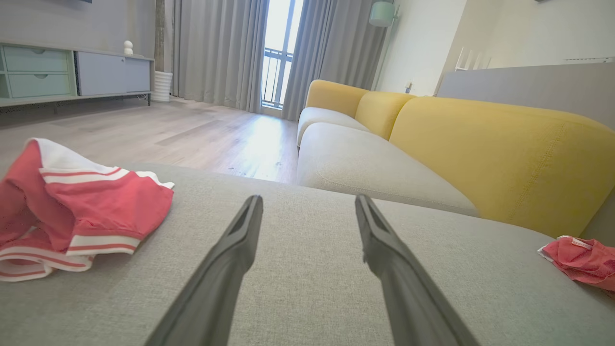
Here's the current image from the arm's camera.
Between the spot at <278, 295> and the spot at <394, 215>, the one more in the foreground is the spot at <278, 295>.
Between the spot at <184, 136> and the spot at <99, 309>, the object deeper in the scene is the spot at <184, 136>.
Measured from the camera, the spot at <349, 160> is 82.3 centimeters away.
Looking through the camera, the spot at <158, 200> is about 29.1 centimeters away.
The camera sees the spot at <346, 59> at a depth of 343.7 centimeters.
